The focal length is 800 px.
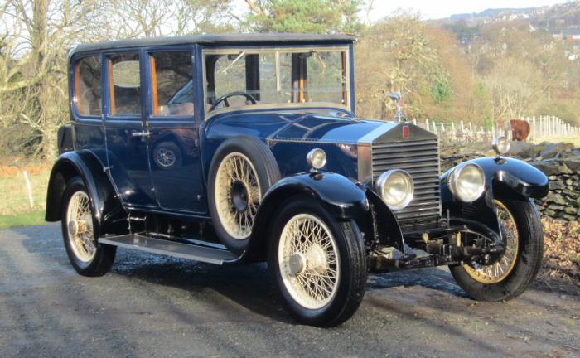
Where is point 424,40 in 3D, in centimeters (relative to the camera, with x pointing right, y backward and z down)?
(566, -3369, -583)

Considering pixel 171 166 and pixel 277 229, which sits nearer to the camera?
pixel 277 229

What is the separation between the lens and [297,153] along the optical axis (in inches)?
230

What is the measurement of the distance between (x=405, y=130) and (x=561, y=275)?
2.09 metres

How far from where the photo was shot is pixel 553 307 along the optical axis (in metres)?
5.59

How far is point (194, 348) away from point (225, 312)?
0.99m

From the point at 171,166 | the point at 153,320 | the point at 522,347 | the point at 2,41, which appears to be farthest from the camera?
the point at 2,41

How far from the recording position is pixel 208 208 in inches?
251

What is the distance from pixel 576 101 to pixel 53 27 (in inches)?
1551

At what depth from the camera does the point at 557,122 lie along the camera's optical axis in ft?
146

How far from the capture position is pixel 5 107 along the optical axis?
26375 millimetres

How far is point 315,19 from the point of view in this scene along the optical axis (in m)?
29.7

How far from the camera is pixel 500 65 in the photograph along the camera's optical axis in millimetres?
48031

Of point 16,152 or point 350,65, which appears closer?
point 350,65

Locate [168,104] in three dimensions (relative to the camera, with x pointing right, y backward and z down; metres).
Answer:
(-1.02, -6.74, -0.62)

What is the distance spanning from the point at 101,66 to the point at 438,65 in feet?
93.7

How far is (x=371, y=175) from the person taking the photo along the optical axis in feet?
18.0

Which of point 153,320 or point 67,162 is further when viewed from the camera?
point 67,162

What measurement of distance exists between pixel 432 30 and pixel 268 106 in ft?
106

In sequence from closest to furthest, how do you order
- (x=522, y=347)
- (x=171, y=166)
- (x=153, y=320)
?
(x=522, y=347) < (x=153, y=320) < (x=171, y=166)

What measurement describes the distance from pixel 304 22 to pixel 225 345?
24786mm

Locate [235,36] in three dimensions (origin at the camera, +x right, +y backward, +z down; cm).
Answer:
(-44, -654, -116)

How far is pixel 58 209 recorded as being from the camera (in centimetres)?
797
